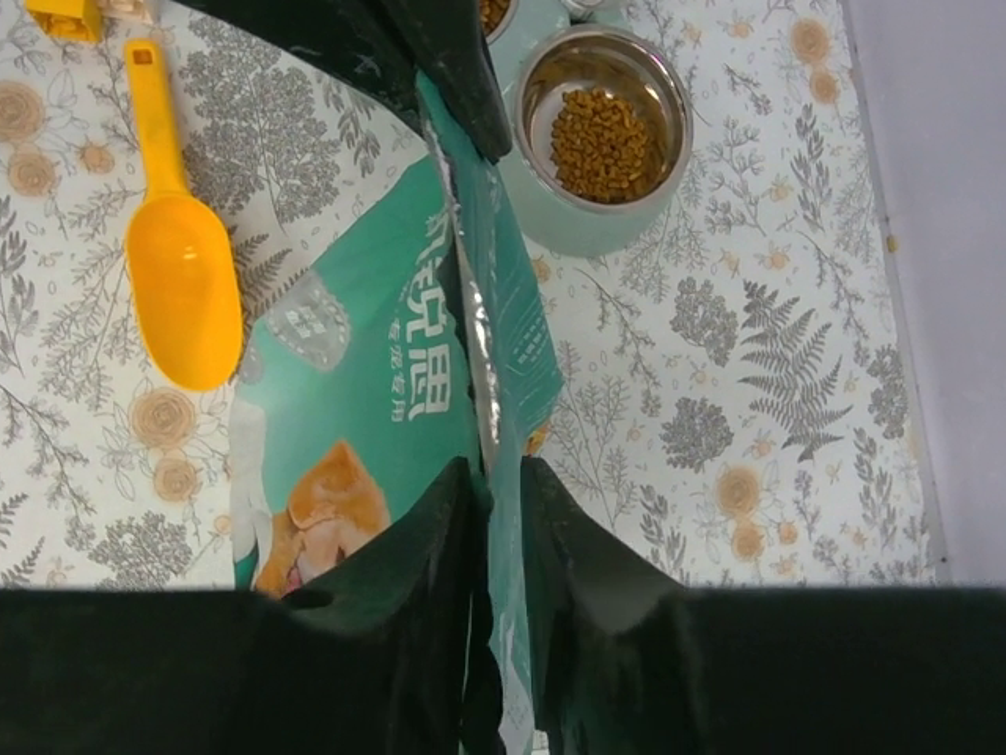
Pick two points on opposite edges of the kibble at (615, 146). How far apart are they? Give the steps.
Physical size ≈ 7.9 cm
Opposite edges: (552, 146), (654, 146)
Size in pixels = 654 − 552 = 102 px
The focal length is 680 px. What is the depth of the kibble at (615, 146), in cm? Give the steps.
Distance from the camera = focal length × physical size / size in pixels = 680 × 7.9 / 102 = 52.7 cm
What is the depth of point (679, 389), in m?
0.536
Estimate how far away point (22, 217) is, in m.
0.427
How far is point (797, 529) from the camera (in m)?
0.557
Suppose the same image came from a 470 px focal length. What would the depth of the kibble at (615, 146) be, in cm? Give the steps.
Distance from the camera = focal length × physical size / size in pixels = 470 × 7.9 / 102 = 36.4 cm
